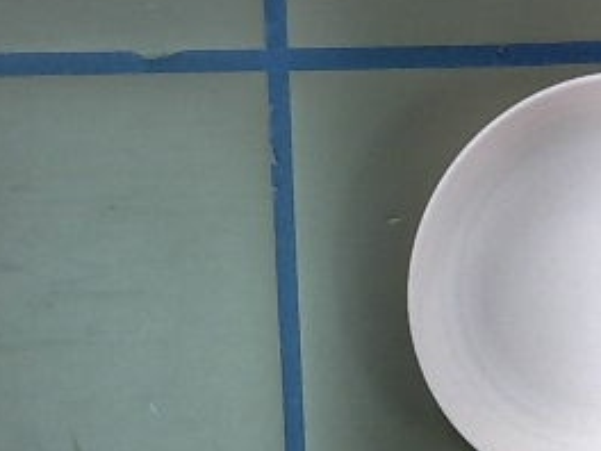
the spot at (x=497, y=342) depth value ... 19.2 in
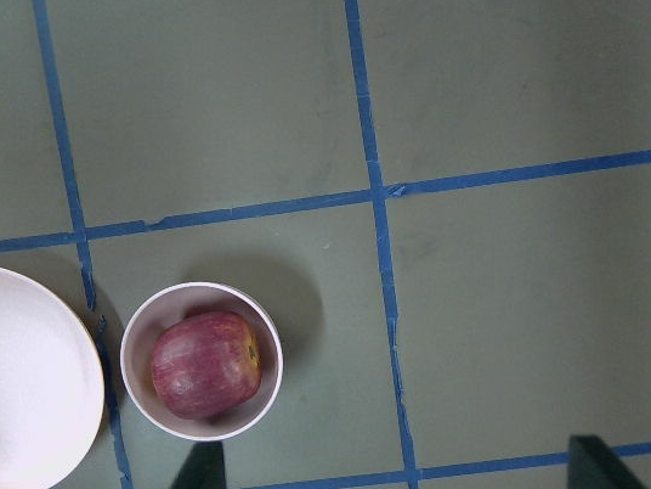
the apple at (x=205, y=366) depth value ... 15.6 in
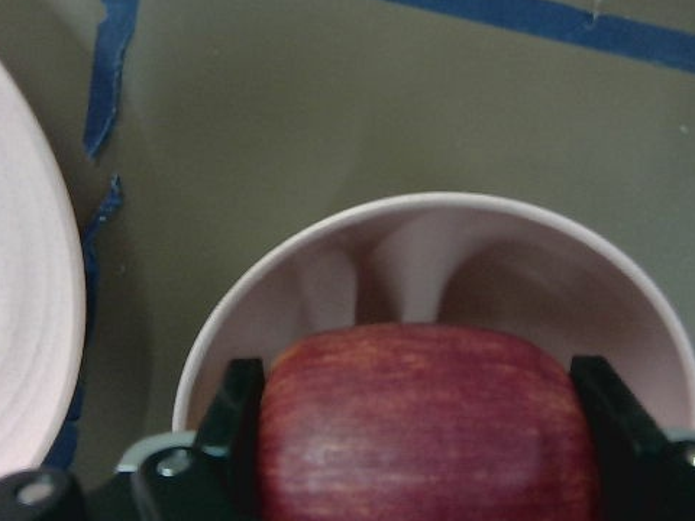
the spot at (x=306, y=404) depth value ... 5.0 in
